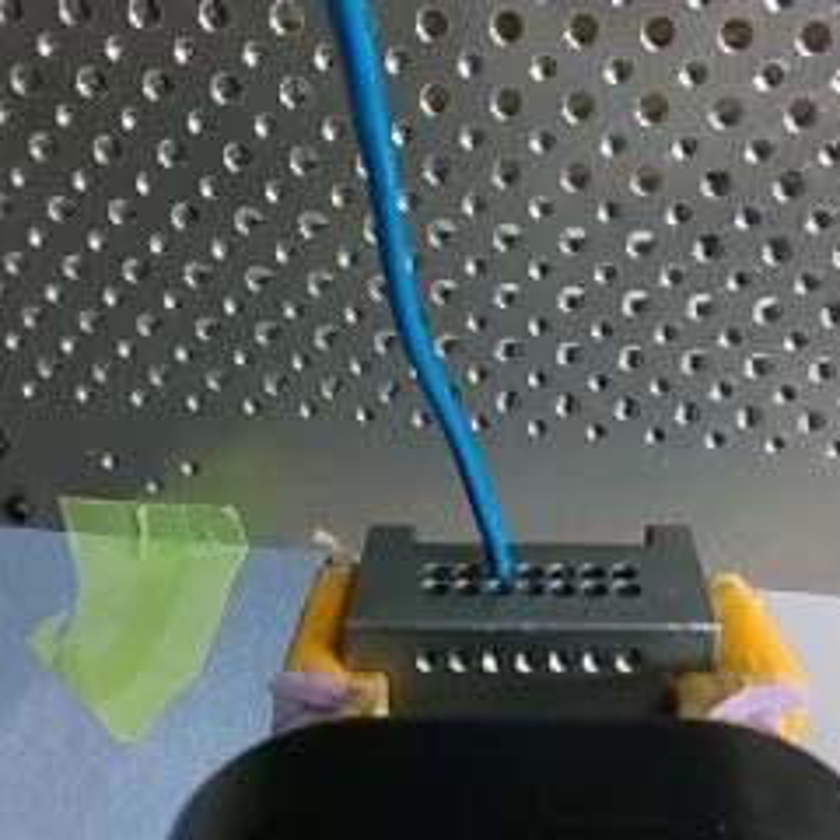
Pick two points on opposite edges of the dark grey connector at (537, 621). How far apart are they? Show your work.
Actual span: about 4.2 cm
Opposite edges: (344, 621), (715, 621)
Apparent span = 715 - 344 = 371 px
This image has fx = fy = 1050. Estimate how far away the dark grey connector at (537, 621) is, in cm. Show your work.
Distance from the camera = focal length * actual span / apparent span = 1050 * 4.2 / 371 = 11.9 cm
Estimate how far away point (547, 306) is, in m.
0.33
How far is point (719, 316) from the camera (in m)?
0.32
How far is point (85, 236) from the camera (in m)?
0.33
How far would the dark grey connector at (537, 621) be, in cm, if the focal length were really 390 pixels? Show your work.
Distance from the camera = focal length * actual span / apparent span = 390 * 4.2 / 371 = 4.4 cm
